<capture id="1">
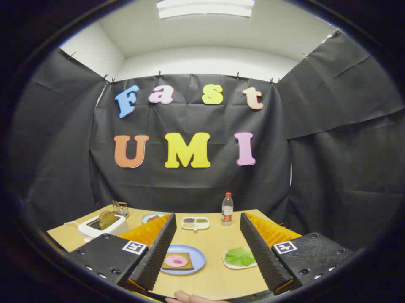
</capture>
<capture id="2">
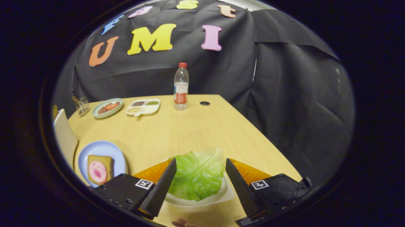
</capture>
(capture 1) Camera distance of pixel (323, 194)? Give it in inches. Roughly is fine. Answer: Its depth is about 23 in.
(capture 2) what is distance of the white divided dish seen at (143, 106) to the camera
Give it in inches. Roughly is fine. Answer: Roughly 16 in from the viewpoint.
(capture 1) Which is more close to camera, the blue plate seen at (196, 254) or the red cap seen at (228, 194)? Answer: The blue plate sits closer.
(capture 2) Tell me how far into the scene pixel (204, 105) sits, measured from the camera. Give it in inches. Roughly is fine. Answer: 21 in or so.
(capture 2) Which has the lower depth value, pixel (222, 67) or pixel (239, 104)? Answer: Should be pixel (222, 67).
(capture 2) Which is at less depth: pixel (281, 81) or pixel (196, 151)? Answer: Pixel (196, 151) sits closer.
